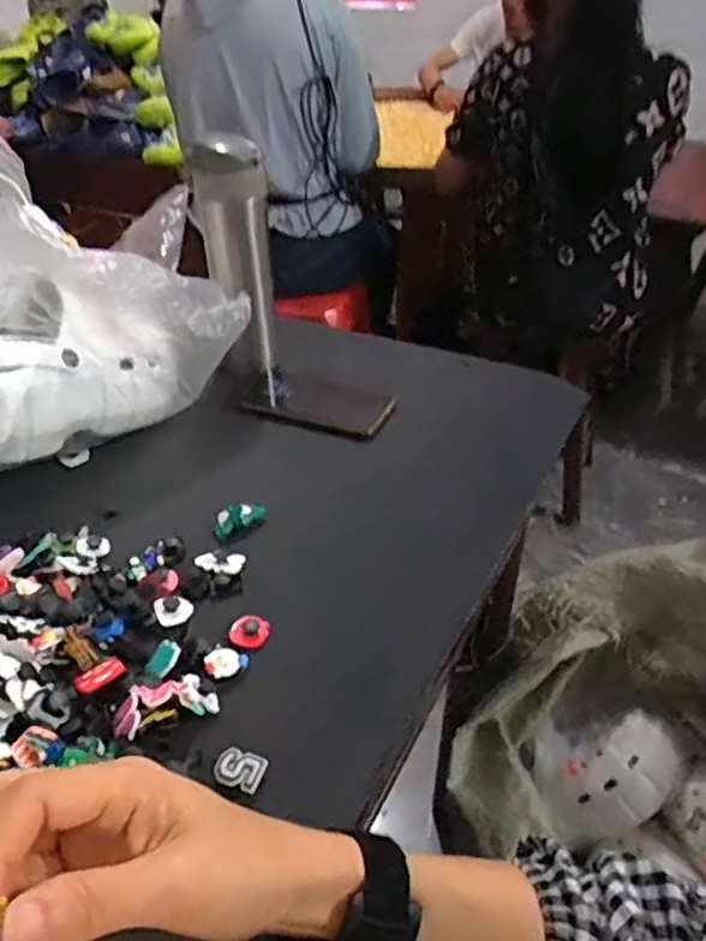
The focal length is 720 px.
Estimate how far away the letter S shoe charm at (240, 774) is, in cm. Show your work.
Endpoints: (215, 762), (263, 779)
True size ≈ 2.8 cm
Size in the image = √((263 - 215)² + (779 - 762)²) = 51 px
Distance from the camera = focal length × true size / size in the image = 720 × 2.8 / 51 = 39.5 cm
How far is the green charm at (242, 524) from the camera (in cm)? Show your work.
Endpoints: (213, 530), (266, 509)
True size ≈ 4.5 cm
Size in the image = √((266 - 213)² + (530 - 509)²) = 57 px
Distance from the camera = focal length × true size / size in the image = 720 × 4.5 / 57 = 56.8 cm
